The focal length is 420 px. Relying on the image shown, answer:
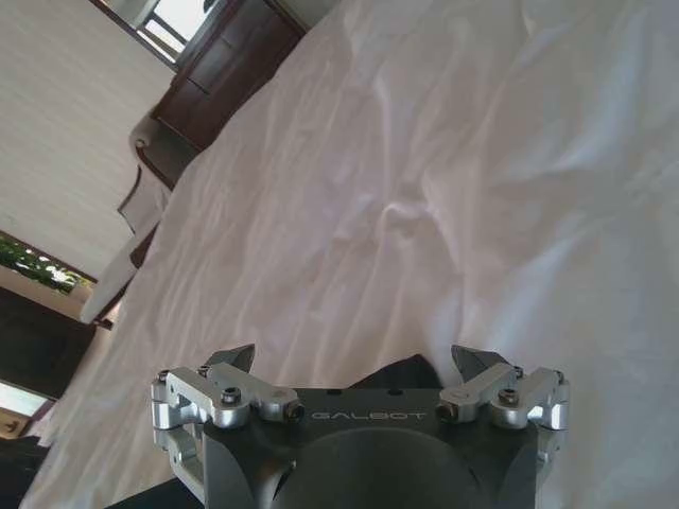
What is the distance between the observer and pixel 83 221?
3.927 metres

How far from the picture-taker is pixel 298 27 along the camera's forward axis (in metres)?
2.677

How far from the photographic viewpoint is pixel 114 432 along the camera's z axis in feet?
2.126

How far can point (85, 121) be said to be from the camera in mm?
3385

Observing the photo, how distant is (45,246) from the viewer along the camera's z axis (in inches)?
159.92

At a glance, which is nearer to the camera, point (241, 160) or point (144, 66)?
point (241, 160)

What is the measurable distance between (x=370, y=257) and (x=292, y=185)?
26.4 cm

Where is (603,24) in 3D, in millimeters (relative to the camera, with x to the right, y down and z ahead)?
(207, -181, 318)

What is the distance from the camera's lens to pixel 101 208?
12.685 ft

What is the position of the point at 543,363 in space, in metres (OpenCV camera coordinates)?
(0.112, 0.056, 0.221)

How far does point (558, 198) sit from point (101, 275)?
15.780ft

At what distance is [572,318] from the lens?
8.70 inches

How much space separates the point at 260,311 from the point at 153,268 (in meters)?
0.676

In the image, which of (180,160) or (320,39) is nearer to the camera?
(320,39)

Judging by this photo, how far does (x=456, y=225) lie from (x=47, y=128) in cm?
407.3

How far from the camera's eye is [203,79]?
282.2cm

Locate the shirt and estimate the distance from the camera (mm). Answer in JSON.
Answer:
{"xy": [408, 373], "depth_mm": 282}
